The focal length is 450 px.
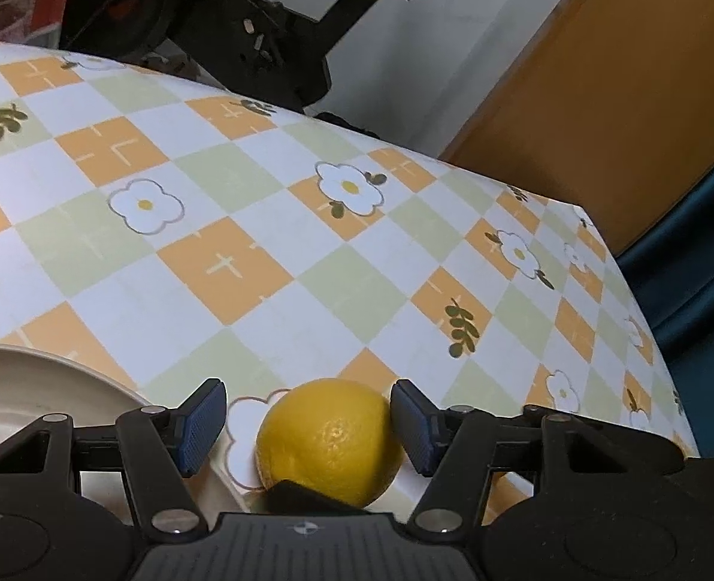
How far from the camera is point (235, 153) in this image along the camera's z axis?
0.938 feet

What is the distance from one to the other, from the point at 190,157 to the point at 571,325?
0.346 meters

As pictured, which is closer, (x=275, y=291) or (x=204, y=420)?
(x=204, y=420)

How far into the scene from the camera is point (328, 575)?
0.165 ft

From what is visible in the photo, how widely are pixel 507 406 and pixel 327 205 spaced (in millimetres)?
180

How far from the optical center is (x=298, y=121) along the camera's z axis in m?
0.350

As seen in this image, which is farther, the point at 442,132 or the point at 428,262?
the point at 442,132

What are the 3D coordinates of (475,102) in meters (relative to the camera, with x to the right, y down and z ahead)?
(0.325, -0.494, 1.094)

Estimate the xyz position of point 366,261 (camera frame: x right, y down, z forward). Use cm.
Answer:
(0.6, -1.9, 28.7)

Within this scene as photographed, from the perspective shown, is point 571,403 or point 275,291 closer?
point 275,291

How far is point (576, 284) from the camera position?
17.15 inches

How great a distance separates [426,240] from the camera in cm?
33.5

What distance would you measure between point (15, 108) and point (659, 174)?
2.379 feet

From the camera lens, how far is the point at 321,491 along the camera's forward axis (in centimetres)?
13.5

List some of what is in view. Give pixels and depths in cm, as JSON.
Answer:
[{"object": "orange door", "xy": [616, 76], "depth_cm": 45.3}, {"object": "exercise bike", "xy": [268, 16], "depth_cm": 63.6}, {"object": "beige plate", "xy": [17, 376], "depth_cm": 12.4}, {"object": "yellow lemon", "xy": [331, 442], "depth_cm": 13.7}, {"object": "checked floral tablecloth", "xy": [226, 214], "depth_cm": 25.0}]

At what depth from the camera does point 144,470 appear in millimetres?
71

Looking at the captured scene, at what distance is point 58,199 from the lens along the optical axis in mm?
195

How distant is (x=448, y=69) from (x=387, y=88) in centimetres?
17.4
